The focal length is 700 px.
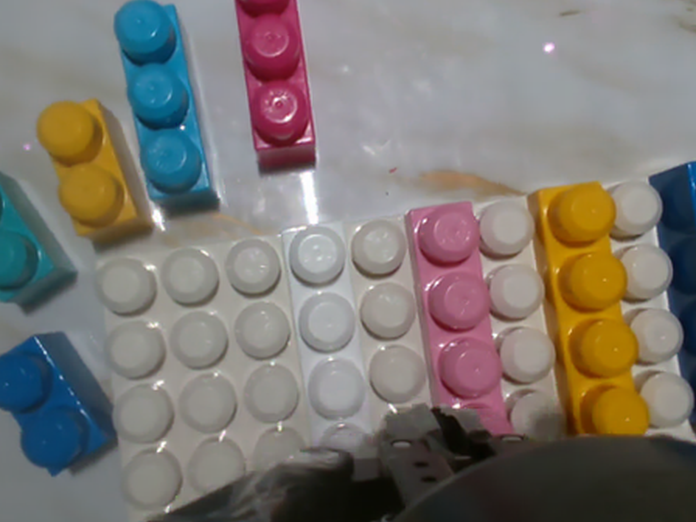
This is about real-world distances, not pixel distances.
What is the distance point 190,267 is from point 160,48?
0.346 ft

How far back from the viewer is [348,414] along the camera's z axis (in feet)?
1.113

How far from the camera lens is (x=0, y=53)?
38.0 centimetres

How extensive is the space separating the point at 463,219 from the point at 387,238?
0.040 meters

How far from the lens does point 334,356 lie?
1.119 ft

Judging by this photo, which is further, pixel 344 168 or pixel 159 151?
pixel 344 168

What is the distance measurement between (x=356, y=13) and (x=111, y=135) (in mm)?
151

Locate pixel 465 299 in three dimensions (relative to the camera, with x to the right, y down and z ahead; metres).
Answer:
(0.054, 0.018, 0.330)

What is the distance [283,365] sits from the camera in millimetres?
351

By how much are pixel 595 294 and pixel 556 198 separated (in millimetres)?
49

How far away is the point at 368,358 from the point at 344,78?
0.155 metres

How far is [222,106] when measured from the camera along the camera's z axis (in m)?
0.386

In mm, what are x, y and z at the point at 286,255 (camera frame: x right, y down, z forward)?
(-30, -3, 344)

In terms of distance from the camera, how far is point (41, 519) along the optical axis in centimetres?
36.3

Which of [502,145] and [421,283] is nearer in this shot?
[421,283]

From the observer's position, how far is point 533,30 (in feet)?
1.310

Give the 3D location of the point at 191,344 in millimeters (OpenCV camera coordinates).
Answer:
(-77, 41, 341)

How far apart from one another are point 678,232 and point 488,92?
0.122 metres

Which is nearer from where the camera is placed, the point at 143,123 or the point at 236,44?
the point at 143,123

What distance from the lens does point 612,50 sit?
401 millimetres

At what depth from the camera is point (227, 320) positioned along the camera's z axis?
1.156ft
